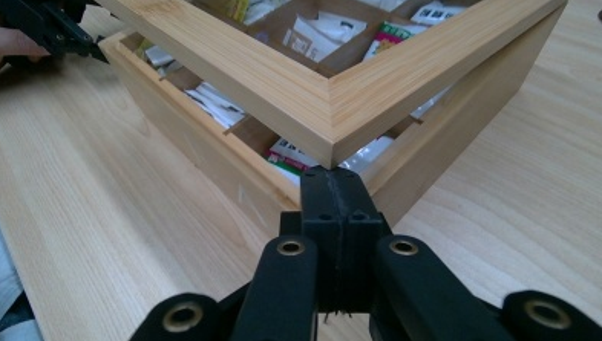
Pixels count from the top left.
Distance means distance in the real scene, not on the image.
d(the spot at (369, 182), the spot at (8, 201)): 28.5 centimeters
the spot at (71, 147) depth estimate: 28.6 centimeters
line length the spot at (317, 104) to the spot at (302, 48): 15.1 centimeters
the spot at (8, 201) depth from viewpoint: 25.9 centimeters
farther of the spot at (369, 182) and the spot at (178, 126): the spot at (178, 126)
